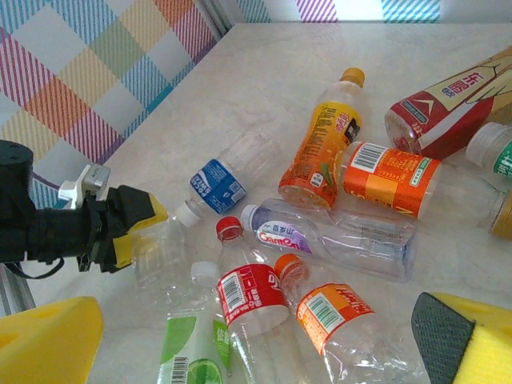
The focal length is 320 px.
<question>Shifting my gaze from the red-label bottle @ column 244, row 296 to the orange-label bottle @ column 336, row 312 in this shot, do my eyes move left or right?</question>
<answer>right</answer>
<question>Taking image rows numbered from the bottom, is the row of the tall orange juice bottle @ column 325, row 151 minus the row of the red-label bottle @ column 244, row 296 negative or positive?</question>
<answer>positive</answer>
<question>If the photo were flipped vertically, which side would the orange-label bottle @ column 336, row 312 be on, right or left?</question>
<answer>right</answer>
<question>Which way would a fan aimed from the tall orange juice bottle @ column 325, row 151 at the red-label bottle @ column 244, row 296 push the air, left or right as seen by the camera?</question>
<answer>left</answer>
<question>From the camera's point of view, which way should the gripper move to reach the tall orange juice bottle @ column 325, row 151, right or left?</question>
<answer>right</answer>
